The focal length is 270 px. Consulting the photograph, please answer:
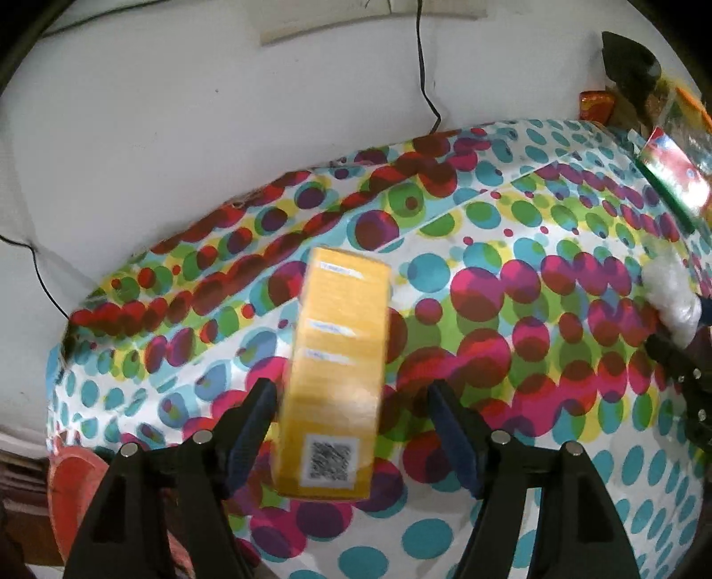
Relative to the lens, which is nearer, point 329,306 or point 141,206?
point 329,306

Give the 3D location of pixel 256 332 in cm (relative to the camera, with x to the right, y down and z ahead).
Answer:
(-5.2, 1.4, 14.5)

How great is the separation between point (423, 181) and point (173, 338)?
203 millimetres

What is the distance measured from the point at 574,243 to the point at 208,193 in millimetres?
268

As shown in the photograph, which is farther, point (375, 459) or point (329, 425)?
point (375, 459)

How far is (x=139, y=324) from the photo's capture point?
17.6 centimetres

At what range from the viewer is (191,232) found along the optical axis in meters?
0.184

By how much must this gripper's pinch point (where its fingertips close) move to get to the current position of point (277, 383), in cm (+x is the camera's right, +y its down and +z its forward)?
(-3.8, 0.4, 0.3)

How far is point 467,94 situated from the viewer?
0.538 feet

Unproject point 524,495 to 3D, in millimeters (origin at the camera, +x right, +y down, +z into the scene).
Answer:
(44, 47, 46)

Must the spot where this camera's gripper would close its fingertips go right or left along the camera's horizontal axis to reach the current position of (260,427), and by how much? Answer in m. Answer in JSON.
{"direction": "left", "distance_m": 0.033}

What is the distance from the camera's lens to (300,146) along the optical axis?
0.175 m

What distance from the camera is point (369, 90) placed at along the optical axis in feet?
0.490

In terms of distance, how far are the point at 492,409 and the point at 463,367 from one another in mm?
26

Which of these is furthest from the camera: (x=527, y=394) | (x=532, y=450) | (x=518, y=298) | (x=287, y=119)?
(x=287, y=119)

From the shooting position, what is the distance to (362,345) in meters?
0.090

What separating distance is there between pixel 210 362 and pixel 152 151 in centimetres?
14.8

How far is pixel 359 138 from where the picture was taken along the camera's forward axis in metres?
0.185

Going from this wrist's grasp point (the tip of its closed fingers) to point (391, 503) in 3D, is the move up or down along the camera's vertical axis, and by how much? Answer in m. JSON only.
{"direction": "down", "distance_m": 0.057}

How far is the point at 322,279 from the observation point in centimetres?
9.5

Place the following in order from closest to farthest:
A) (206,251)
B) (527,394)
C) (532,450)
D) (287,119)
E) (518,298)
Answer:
1. (532,450)
2. (527,394)
3. (518,298)
4. (287,119)
5. (206,251)

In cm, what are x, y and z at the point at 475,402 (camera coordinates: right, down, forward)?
(5.9, 4.5, 11.5)

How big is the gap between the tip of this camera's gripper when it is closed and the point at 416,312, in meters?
0.048

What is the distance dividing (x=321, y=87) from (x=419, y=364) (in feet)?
0.600

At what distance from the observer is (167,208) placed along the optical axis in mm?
169

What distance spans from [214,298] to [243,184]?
0.091 metres

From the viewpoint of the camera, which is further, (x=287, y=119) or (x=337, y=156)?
(x=337, y=156)
